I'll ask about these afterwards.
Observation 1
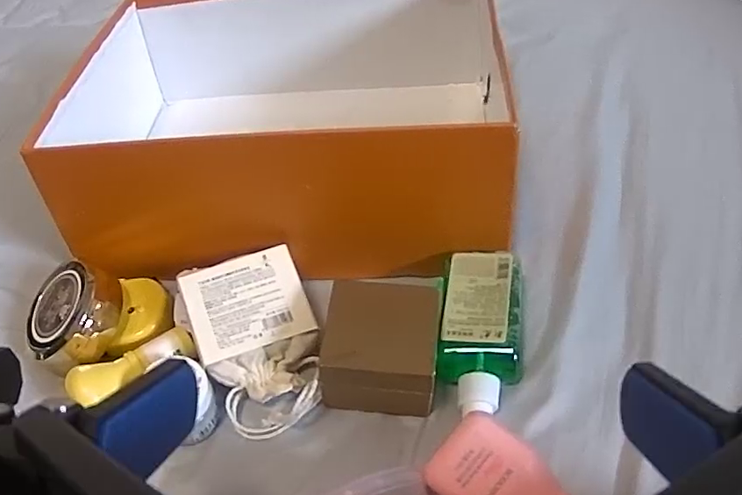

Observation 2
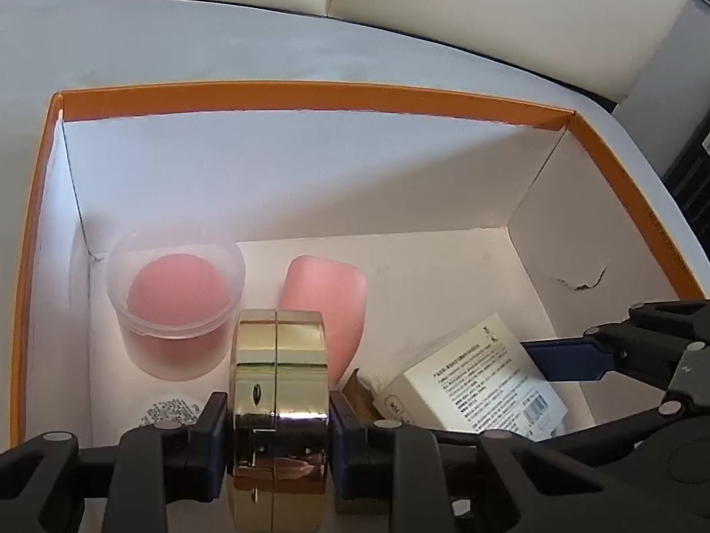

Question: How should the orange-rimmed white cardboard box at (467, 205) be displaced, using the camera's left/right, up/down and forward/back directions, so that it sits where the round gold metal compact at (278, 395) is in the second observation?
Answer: 4.8 inches to the left, 3.1 inches down, 7.5 inches back

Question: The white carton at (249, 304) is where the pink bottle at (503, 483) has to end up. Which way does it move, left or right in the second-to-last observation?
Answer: left

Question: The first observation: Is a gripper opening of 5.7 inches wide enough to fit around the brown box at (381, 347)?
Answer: yes

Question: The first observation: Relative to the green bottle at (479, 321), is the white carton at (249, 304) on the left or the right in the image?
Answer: left

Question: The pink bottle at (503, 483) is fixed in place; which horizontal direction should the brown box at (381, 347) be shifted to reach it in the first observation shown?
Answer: right

